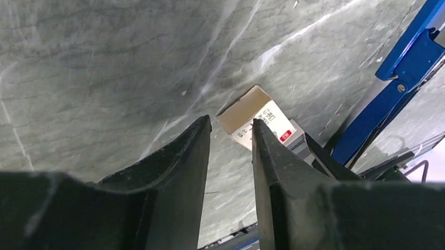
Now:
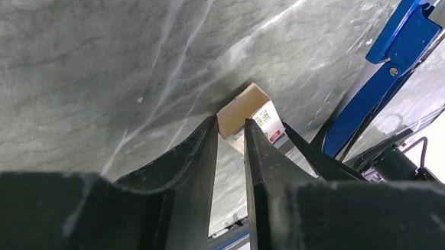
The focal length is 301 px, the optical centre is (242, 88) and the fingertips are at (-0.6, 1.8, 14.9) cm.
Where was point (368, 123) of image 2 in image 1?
[374, 137]
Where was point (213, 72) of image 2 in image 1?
[246, 74]
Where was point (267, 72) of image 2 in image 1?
[290, 79]
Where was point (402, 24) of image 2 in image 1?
[410, 45]
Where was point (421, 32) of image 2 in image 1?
[427, 53]
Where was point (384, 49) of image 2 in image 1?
[393, 67]
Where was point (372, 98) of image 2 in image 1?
[380, 112]
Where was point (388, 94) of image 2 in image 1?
[395, 109]
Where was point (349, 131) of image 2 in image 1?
[355, 144]
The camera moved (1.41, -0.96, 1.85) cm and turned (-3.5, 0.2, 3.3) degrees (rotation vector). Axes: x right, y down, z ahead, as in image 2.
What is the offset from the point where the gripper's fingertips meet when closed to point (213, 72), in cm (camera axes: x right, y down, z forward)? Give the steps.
Same point in image 1: (246, 74)
Lens distortion: small
Without the rotation = (246, 74) rotated by (3.5, -0.2, -3.3) degrees = (244, 55)
Disparity in x = 244 - 213 = 31 px
Pixels from centre = 244 - 242 = 2 px
Depth = (focal length · move right - pixels from centre · move ahead) / disparity = (301 · 1.41 - 2 · 1.85) / 31 = (424.41 - 3.7) / 31 = 420.71 / 31 = 13.6 cm
Right of the camera = (x - centre x) · depth / focal length = (213 - 242) · 13.6 / 301 = -1.3 cm
Down from the camera = (y - centre y) · depth / focal length = (72 - 88) · 13.6 / 301 = -0.7 cm
Offset = (right, down, depth) - fingertips = (-1.3, -0.7, 13.6) - (-0.6, 1.8, 14.9) = (-0.7, -2.5, -1.3) cm
If I closed now, would that point be between the fingertips? no
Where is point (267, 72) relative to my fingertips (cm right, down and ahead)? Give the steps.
Same point in image 1: (290, 79)
Lens distortion: small
Without the rotation = (290, 79) rotated by (3.5, -0.2, -3.3) degrees = (288, 58)
Disparity in x = 288 - 267 = 21 px
Pixels from centre = 288 - 242 = 46 px
Depth = (focal length · move right - pixels from centre · move ahead) / disparity = (301 · 1.41 - 46 · 1.85) / 21 = (424.41 - 85.1) / 21 = 339.31 / 21 = 16.2 cm
Right of the camera = (x - centre x) · depth / focal length = (267 - 242) · 16.2 / 301 = 1.3 cm
Down from the camera = (y - centre y) · depth / focal length = (72 - 88) · 16.2 / 301 = -0.9 cm
Offset = (right, down, depth) - fingertips = (1.3, -0.9, 16.2) - (-0.6, 1.8, 14.9) = (1.9, -2.7, 1.3) cm
If I closed now, would that point be between the fingertips? no
